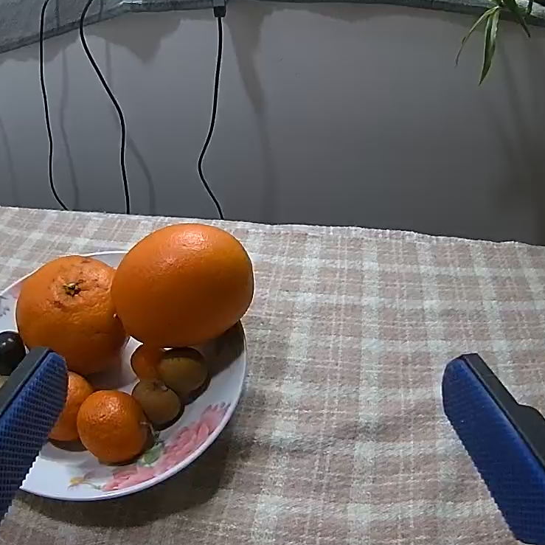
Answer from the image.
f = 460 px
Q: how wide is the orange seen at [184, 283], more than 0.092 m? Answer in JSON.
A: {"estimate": false}
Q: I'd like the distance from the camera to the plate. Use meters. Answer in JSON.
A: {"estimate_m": 0.184}
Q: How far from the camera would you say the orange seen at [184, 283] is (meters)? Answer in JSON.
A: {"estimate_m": 0.217}
